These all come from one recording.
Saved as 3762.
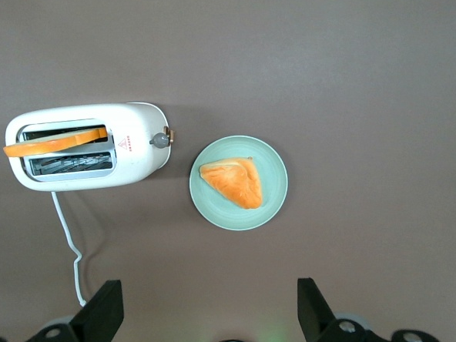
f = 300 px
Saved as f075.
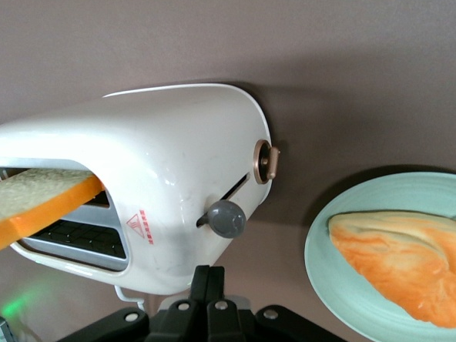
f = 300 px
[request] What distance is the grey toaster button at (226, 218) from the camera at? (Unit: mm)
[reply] Maybe 171 mm.
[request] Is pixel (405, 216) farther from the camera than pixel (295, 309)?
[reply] No
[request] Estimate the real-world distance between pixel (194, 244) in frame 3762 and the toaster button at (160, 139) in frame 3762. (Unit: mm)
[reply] 289 mm or so.
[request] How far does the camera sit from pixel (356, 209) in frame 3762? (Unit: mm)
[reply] It's about 635 mm away.
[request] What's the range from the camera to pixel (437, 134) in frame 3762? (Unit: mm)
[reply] 600 mm from the camera.
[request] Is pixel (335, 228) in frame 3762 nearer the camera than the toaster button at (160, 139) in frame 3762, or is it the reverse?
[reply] The toaster button at (160, 139) in frame 3762, it seems.
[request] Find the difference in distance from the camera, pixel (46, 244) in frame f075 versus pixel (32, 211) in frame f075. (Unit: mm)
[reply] Looks like 84 mm.
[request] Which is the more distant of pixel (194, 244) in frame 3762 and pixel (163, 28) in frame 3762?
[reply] Pixel (194, 244) in frame 3762 is farther.
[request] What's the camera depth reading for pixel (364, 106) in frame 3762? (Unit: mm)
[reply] I'd say 591 mm.
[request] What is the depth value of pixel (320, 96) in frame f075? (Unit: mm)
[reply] Roughly 263 mm from the viewpoint.
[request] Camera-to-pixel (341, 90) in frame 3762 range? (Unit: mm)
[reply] About 585 mm.
